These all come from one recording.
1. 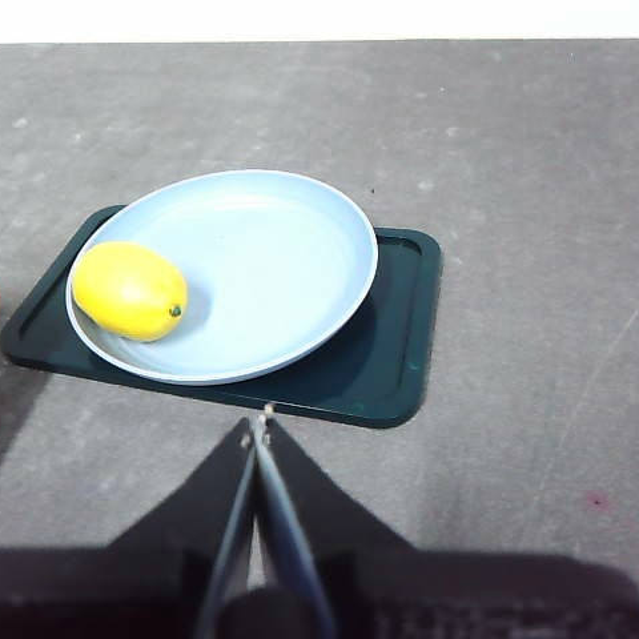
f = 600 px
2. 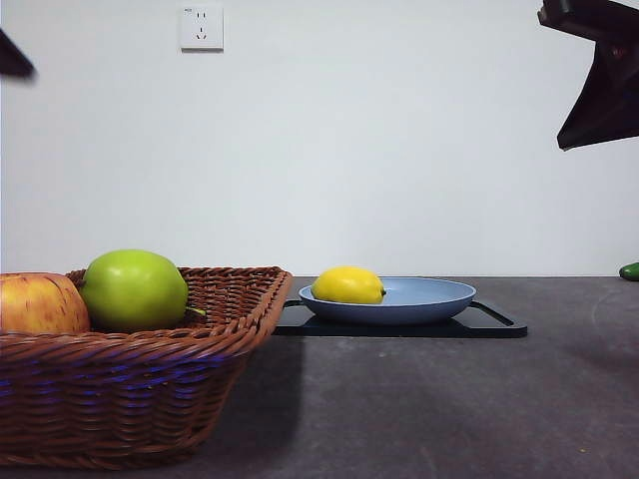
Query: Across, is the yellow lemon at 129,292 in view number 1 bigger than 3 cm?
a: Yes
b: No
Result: a: Yes
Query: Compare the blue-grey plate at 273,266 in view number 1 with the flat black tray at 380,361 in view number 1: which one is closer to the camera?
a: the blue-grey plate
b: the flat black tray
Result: b: the flat black tray
